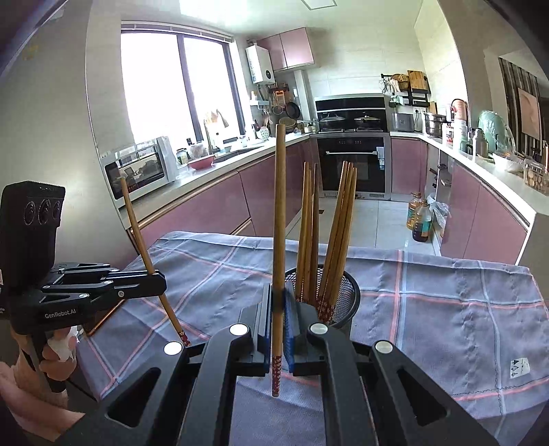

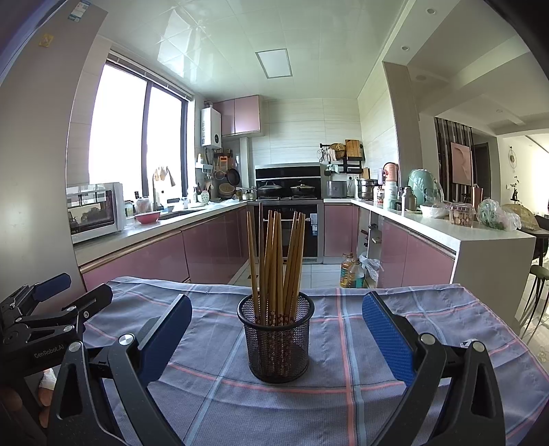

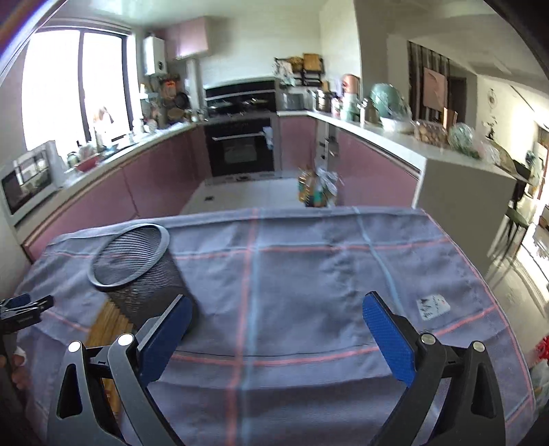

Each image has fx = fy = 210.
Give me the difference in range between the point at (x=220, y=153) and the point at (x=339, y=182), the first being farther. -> about 876 mm
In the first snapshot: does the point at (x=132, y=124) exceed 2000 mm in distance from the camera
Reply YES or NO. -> NO
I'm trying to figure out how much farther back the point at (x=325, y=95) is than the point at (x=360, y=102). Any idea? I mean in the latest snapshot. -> about 301 mm
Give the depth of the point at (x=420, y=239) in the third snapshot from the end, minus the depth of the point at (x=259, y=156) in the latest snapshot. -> -739 mm
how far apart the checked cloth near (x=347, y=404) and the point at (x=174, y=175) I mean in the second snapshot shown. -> about 2414 mm
